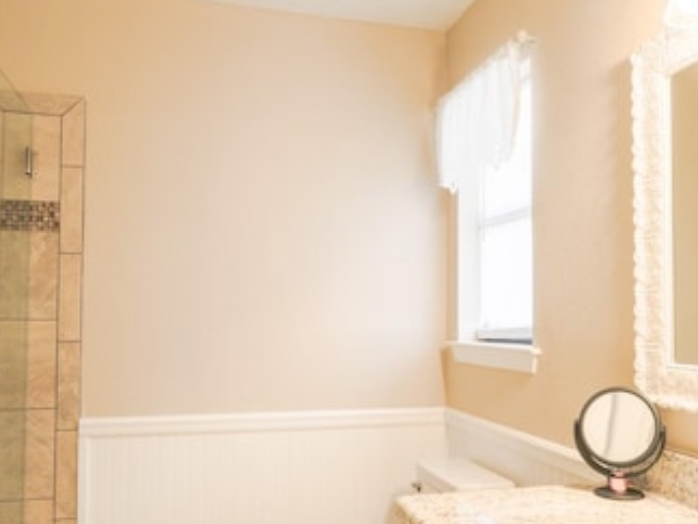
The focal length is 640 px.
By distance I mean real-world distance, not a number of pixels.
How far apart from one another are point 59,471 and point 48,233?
2.66 ft

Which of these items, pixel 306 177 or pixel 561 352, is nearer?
pixel 561 352

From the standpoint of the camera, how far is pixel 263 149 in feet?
8.16

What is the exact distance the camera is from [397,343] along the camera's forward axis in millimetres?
2527

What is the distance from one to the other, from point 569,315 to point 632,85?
2.02 ft

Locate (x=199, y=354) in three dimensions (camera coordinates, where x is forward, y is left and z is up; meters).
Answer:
(2.37, 0.54, -0.34)

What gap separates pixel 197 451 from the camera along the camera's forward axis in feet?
7.62

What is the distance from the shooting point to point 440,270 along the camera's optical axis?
2.59m

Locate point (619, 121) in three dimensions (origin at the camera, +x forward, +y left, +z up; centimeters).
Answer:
(155, -66, 34)

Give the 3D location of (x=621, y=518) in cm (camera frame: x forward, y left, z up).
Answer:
(115, -51, -48)

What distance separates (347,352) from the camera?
2481 millimetres

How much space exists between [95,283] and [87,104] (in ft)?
2.07

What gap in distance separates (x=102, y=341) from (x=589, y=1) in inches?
73.6

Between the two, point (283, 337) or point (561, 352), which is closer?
point (561, 352)

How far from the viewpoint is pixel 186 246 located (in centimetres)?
239

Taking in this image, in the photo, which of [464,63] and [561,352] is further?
[464,63]

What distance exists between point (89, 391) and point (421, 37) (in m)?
1.85

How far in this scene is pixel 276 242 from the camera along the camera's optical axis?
2.46m

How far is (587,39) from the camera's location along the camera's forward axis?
1.70 meters

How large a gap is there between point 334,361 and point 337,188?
2.19 feet

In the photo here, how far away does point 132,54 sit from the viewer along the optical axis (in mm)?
2432
